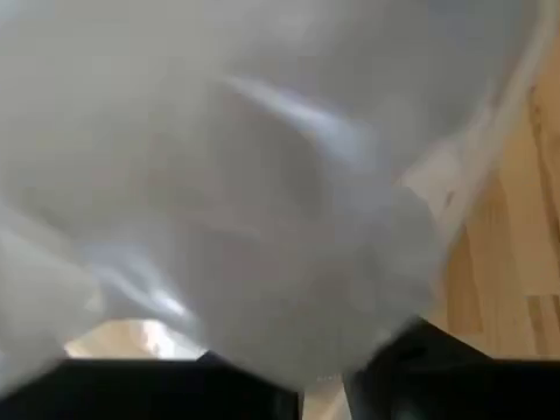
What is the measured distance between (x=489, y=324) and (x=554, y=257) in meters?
0.093

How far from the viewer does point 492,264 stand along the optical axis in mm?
376

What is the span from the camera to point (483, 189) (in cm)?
39.7

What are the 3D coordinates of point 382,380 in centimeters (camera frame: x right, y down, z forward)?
(1.7, 2.8, 6.2)

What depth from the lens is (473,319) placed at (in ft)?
1.202

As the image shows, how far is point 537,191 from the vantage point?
38.5 cm

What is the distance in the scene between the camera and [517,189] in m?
0.390

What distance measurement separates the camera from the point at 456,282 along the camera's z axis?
37.8 centimetres

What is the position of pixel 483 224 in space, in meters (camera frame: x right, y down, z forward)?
(0.210, 0.015, 0.388)

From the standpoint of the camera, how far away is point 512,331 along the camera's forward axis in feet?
1.169

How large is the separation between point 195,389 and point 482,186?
427mm

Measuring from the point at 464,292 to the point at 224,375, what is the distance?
15.54 inches

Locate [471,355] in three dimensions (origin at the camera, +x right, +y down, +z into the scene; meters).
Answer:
(0.031, 0.024, 0.061)

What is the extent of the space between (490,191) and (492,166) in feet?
0.094

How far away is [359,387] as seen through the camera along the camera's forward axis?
75 mm

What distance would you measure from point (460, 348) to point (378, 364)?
0.046 ft

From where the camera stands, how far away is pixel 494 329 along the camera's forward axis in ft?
1.182

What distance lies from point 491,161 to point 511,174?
0.077ft

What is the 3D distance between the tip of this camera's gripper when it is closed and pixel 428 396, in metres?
0.064

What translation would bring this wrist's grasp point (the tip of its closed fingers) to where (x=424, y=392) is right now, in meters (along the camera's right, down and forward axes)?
(0.008, 0.003, -0.062)
